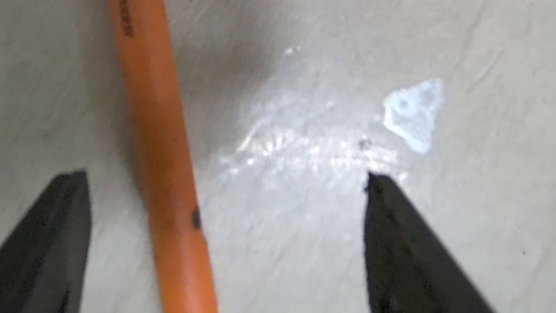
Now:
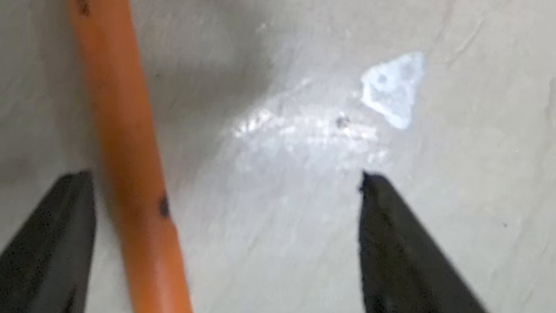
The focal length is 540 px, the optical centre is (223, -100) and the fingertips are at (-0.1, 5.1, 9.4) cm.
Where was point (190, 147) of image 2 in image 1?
[220, 163]
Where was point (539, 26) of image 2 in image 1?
out of view
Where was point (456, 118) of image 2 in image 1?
[475, 144]
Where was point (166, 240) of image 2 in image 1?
[196, 251]
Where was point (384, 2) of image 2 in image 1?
[405, 30]
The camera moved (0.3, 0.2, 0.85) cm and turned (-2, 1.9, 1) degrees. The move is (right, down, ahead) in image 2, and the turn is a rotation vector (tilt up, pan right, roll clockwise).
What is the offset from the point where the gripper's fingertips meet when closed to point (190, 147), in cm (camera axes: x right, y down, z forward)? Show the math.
Match in image 1: (220, 163)
Lens distortion: small
With the camera's turn undone = (220, 163) rotated by (2, -1.9, -1) degrees = (207, 140)
Shift in x = 207 - 190 = 17 px
Pixels from centre = 207 - 223 = -16 px
Depth = (focal length * move right - pixels from centre * move ahead) / shift = (540 * 0.3 - (-16) * 0.85) / 17 = (162 - (-13.6)) / 17 = 175.6 / 17 = 10.3 cm
Right of the camera ~ -0.6 cm
Down from the camera ~ 4.5 cm
Offset = (right, down, depth) - fingertips = (-0.6, 4.5, 10.3) - (-0.1, 5.1, 9.4) = (-0.5, -0.6, 0.9) cm
Between the fingers? maybe
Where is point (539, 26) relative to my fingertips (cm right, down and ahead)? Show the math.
Match in image 1: out of view, so can't triangulate
Depth by eye ~ 13.2 cm
Right of the camera ~ 7.8 cm
Down from the camera ~ 2.9 cm
Offset = (right, down, depth) - fingertips = (7.8, 2.9, 13.2) - (-0.1, 5.1, 9.4) = (7.9, -2.2, 3.8) cm
Between the fingers? no
